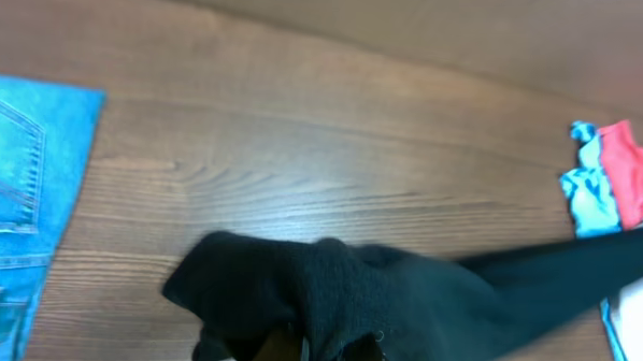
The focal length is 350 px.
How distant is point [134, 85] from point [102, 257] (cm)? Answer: 23.0
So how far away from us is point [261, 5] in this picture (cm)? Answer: 53.4
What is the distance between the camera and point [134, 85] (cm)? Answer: 47.3
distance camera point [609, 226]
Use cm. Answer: 66.8
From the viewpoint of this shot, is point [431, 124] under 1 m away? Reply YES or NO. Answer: YES.
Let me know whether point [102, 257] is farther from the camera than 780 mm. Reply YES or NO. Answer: NO.
